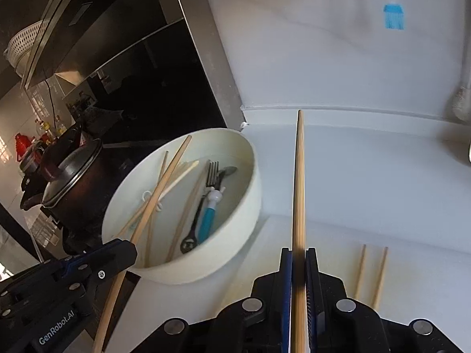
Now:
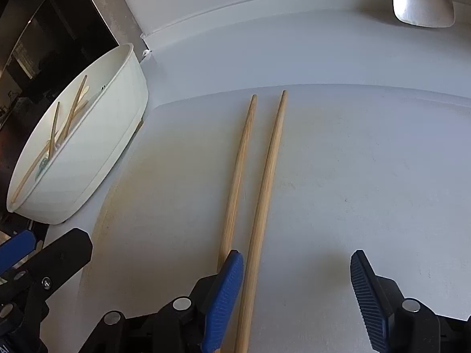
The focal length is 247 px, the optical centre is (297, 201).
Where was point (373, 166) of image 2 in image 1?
[430, 315]
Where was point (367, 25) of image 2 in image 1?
[445, 166]
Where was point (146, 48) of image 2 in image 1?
[244, 121]
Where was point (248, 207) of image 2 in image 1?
hidden
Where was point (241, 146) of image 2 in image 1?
[354, 288]
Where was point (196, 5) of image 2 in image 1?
[299, 98]
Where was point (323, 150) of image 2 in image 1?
[404, 301]
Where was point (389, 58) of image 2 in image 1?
[457, 214]
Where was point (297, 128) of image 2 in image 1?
[390, 280]
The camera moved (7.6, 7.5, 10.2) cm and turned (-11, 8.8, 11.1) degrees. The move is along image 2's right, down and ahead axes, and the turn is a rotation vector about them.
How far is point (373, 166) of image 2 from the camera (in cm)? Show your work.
In image 1: (430, 315)
Lens distortion: too large to triangulate
Depth ≈ 15.4 cm
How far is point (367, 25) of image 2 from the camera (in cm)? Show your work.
In image 1: (445, 166)
Lens distortion: too large to triangulate
Depth ≈ 27.3 cm
